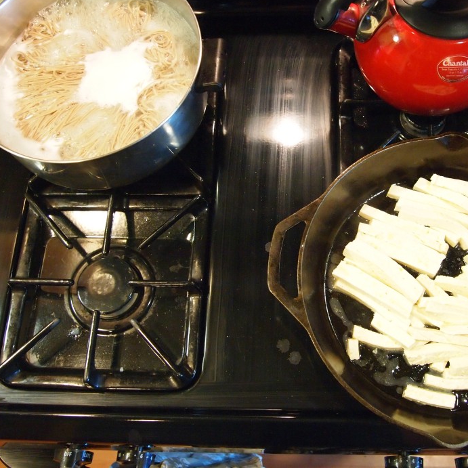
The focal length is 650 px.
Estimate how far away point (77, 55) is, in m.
0.776
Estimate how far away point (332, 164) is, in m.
0.808
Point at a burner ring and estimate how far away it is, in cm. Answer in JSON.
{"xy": [110, 290], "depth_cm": 73.5}
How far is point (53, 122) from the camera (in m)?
0.738
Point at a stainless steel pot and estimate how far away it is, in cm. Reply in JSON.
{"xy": [17, 22], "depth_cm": 77.3}
